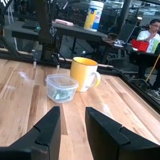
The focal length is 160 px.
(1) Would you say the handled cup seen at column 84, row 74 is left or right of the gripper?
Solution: right
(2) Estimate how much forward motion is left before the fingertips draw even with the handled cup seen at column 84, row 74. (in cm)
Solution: ~39.4 centimetres
